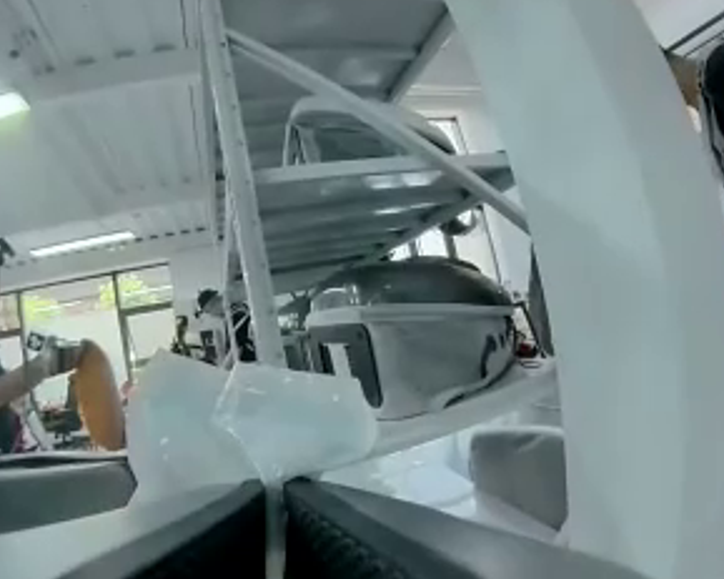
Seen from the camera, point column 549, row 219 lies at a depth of 56.6 centimeters.
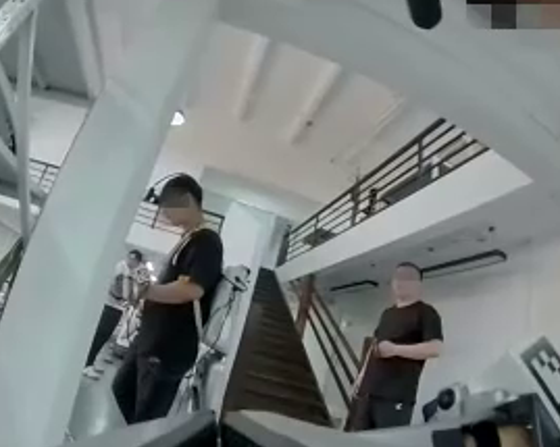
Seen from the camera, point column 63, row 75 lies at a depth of 90.0 centimeters.
